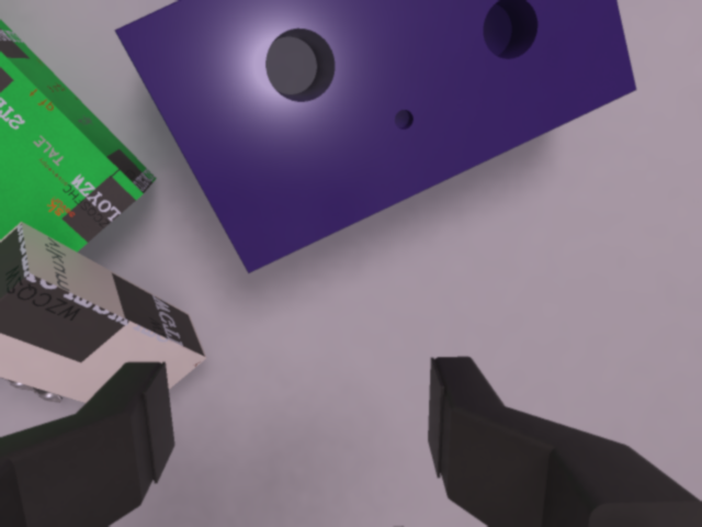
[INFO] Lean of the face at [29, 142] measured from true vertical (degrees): 90
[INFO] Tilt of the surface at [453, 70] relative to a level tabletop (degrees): 0
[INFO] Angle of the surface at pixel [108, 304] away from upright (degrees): 1
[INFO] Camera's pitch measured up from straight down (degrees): 21
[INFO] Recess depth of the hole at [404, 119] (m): 0.006
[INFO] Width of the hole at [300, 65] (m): 0.023
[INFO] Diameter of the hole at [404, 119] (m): 0.007
